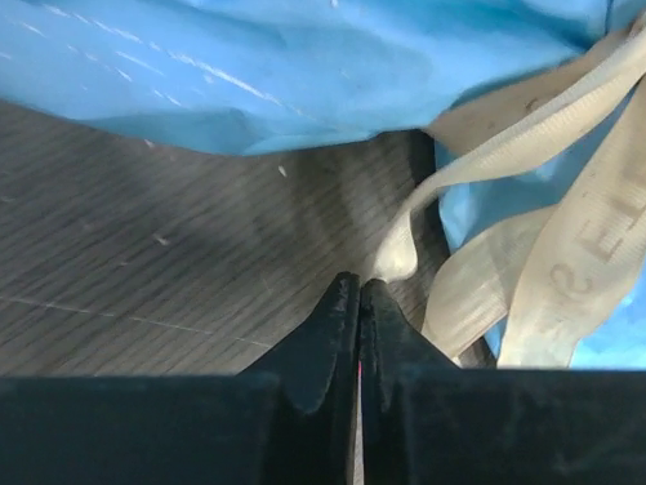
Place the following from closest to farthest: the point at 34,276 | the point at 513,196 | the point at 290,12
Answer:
the point at 290,12, the point at 34,276, the point at 513,196

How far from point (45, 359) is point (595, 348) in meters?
0.171

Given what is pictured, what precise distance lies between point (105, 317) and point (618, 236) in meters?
0.115

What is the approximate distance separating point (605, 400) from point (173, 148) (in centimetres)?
10.9

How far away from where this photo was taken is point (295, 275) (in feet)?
0.502

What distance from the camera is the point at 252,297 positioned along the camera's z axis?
0.481ft

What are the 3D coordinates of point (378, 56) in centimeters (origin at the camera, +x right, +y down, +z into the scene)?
(0.9, -3.1, 9.0)

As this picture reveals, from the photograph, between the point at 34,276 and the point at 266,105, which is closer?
the point at 266,105

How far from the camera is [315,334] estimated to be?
3.95 inches

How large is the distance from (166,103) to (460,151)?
6.8cm

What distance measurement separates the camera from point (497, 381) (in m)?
0.033

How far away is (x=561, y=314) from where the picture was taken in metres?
0.134

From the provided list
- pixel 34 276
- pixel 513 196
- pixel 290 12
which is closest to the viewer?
pixel 290 12

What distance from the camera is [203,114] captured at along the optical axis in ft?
0.304

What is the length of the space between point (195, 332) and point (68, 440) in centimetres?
10.8

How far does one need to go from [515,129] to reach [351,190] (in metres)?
0.057

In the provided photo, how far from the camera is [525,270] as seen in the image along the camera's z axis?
5.26 inches

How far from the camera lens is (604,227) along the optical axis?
0.395ft

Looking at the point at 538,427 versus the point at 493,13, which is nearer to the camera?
the point at 538,427

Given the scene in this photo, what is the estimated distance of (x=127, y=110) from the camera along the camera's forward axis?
9.1 cm

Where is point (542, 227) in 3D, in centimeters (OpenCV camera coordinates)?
(5.2, -0.3, 12.8)

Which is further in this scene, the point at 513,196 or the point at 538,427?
the point at 513,196

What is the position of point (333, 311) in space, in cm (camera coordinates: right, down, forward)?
(0.2, 1.4, 11.4)
